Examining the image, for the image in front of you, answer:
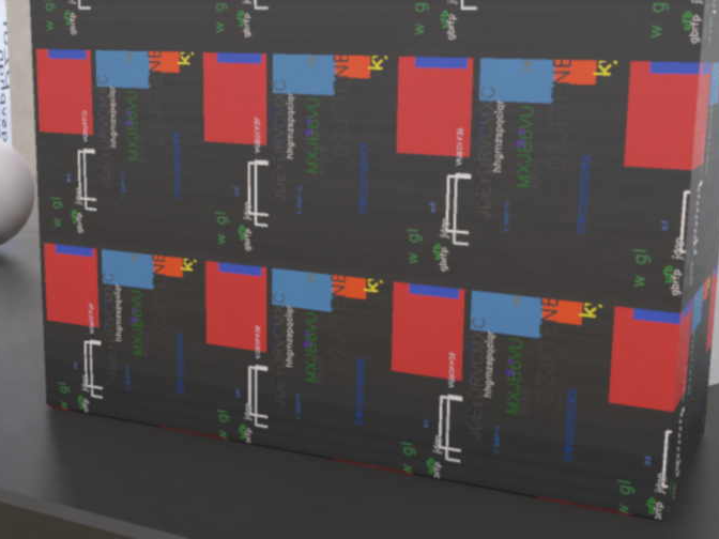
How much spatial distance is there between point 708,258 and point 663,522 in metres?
0.065

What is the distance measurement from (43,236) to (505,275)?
0.128 meters

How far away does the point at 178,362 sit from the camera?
0.914ft

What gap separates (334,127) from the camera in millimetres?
249

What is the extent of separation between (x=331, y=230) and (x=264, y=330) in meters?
0.032

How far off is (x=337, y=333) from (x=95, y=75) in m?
0.090

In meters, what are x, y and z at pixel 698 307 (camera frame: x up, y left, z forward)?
(-0.009, -0.078, 0.248)

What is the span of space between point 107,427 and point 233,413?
0.037 meters

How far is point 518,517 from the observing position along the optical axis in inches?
9.21

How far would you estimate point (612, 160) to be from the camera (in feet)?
0.732

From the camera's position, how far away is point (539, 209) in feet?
0.759

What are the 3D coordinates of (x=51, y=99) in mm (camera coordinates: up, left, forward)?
(44, 79, 281)

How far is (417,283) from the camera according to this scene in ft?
0.808

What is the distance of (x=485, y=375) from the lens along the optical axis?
24.3cm

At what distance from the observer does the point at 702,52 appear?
214 millimetres

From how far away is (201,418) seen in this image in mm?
279

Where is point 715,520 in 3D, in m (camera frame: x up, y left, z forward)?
(-0.054, -0.077, 0.234)
